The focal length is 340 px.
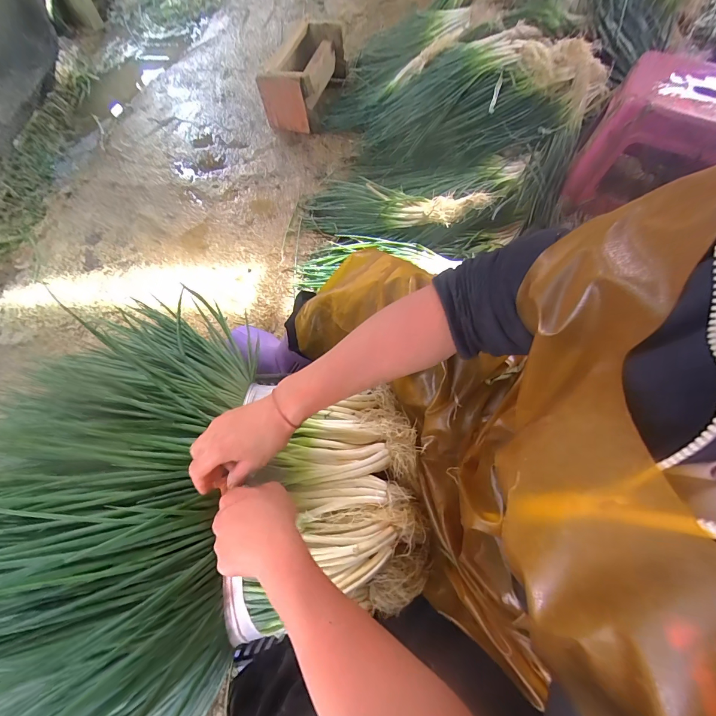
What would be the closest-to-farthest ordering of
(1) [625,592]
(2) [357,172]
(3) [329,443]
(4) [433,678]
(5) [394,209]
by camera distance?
(1) [625,592], (4) [433,678], (3) [329,443], (5) [394,209], (2) [357,172]

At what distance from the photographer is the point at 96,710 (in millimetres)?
325

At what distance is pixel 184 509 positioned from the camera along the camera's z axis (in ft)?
1.23

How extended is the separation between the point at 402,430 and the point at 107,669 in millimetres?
395

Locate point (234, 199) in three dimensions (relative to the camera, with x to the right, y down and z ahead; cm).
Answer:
(-38.8, -49.7, 106.2)

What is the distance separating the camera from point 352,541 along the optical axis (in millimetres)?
401

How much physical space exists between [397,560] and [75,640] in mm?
337

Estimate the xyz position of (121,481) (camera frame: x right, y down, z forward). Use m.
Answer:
(-0.260, 0.136, 0.371)

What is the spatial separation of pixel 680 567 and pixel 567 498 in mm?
54

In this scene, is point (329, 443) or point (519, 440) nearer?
point (519, 440)

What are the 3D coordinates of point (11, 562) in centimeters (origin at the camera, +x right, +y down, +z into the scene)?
(-32.3, 19.0, 31.5)

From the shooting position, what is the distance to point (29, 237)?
1056mm

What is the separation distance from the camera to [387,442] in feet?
1.54

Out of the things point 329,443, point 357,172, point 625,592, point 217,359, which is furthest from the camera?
point 357,172

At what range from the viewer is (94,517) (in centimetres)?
34.9

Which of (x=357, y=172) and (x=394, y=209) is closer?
(x=394, y=209)

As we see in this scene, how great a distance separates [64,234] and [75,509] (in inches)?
42.49

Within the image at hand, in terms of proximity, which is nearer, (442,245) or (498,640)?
(498,640)

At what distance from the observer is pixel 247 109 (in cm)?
126.2

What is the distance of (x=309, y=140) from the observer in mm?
1162

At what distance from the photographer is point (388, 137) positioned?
1.03 m

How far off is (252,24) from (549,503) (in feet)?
7.10

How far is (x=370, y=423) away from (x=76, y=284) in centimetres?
99.2
